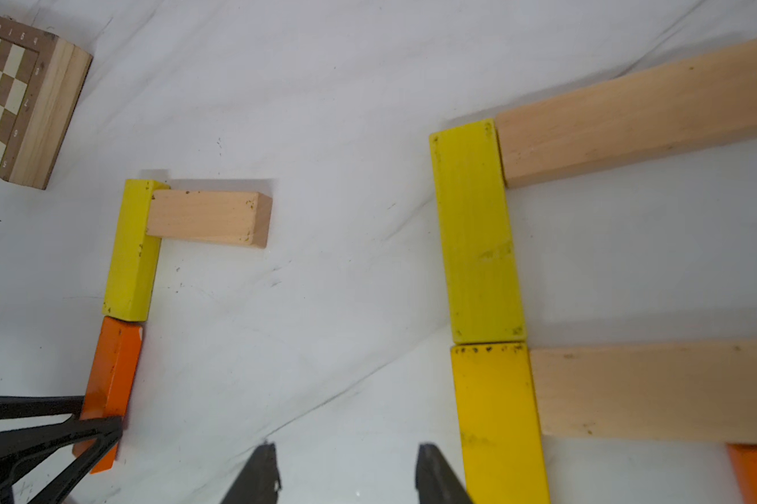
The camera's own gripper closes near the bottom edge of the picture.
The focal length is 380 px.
the beige plank located at x=207, y=216 lateral side relative to the gripper: left
forward gap from the fingertips along the tool axis to the beige plank located at x=207, y=216: 15.1 cm
vertical aim offset for the beige plank located at x=207, y=216, gripper frame: 0.4 cm up
